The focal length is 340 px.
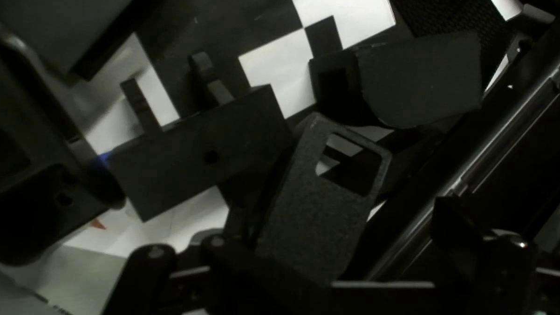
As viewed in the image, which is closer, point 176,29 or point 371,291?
point 371,291

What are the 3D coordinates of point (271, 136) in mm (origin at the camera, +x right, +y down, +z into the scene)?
(-4, -10, 160)

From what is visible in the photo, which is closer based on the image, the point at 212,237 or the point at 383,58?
the point at 212,237

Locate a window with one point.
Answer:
(304, 219)

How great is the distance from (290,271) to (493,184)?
0.575 ft

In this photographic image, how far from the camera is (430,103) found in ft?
0.585

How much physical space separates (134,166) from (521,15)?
10.88 inches

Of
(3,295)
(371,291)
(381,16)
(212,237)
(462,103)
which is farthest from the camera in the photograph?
(381,16)

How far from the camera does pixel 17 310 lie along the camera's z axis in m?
0.151

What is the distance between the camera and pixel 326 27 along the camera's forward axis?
200 mm

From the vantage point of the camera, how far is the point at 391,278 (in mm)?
194

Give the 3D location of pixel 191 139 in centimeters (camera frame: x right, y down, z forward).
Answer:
(-3.8, -0.8, 14.7)

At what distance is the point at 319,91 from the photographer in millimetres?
196

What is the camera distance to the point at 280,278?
89 millimetres

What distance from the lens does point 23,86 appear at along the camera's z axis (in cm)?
11.9

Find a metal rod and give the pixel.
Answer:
(426, 209)

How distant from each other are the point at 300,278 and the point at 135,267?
0.048 meters

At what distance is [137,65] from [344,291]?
0.460ft

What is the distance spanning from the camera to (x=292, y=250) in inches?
6.09
